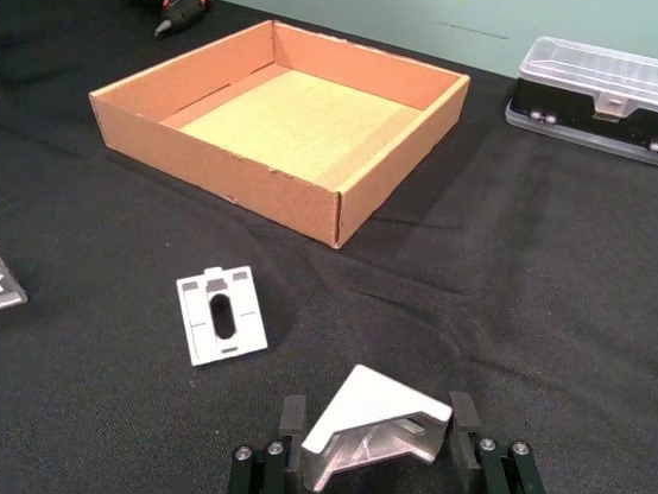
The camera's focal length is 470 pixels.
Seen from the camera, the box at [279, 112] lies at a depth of 15 inches.
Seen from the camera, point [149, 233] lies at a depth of 11 inches.
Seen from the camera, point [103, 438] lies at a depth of 7 inches.
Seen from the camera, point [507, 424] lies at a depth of 8 inches.
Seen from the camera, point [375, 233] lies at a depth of 11 inches.
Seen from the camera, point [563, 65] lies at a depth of 15 inches.
